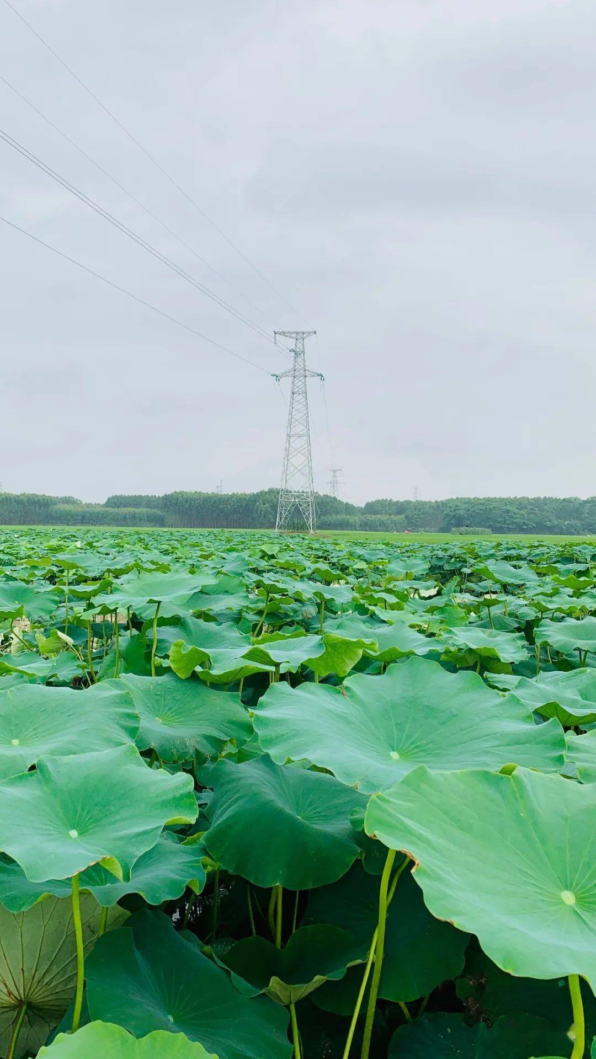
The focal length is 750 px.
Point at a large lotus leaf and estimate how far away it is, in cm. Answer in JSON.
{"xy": [404, 726], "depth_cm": 162.1}
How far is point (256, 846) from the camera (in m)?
1.385
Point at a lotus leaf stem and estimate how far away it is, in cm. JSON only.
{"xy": [79, 953], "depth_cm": 112.1}
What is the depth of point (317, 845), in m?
1.367
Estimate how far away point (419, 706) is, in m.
1.661
